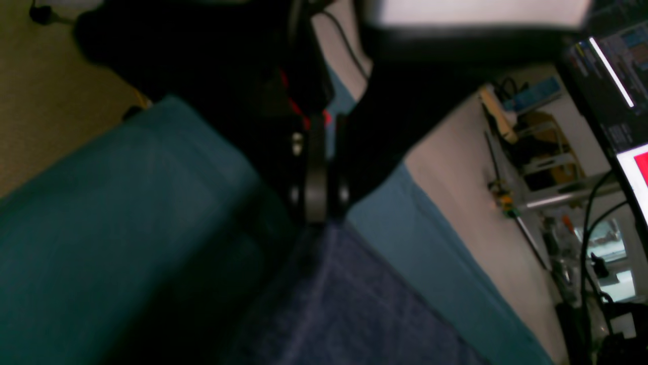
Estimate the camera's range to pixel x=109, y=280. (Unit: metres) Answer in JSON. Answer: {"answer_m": 0.079}
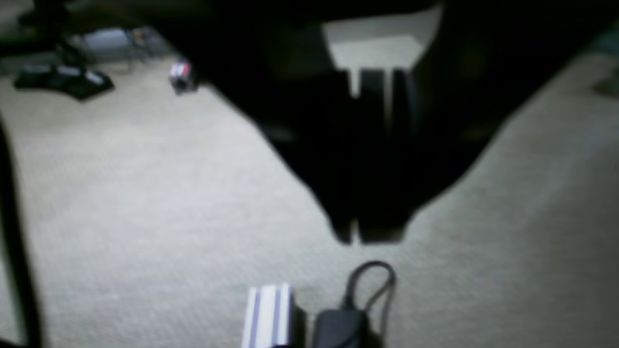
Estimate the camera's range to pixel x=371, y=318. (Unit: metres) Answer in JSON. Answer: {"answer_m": 0.656}
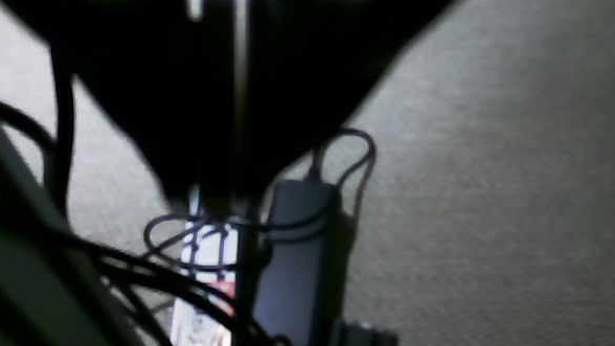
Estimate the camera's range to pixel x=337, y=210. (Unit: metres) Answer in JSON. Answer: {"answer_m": 0.693}
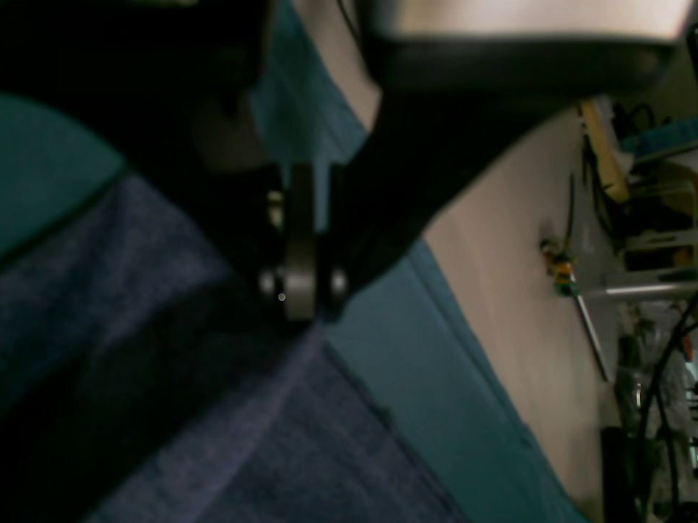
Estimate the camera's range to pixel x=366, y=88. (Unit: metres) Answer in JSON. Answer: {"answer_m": 0.283}
